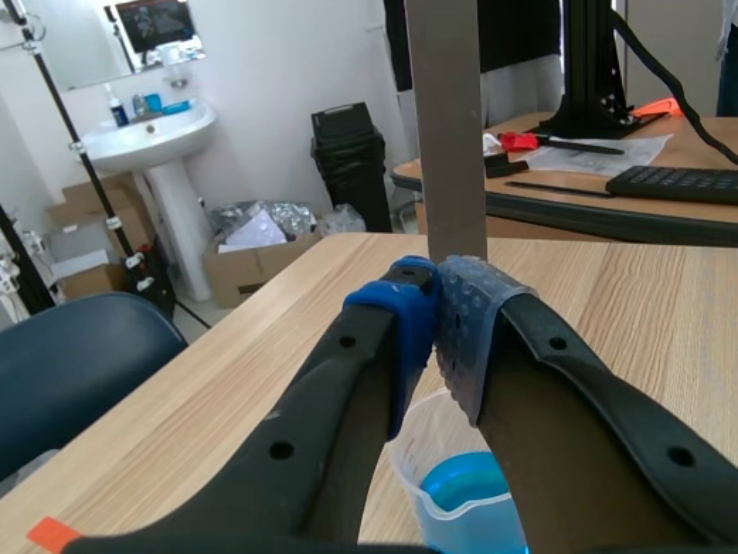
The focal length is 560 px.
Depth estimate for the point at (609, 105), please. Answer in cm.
101.7
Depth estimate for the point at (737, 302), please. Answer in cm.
49.9
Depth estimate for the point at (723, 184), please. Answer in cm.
64.0
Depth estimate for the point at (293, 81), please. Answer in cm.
257.1
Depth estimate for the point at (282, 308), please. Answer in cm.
66.3
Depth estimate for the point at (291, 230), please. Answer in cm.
224.4
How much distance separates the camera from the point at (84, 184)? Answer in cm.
236.4
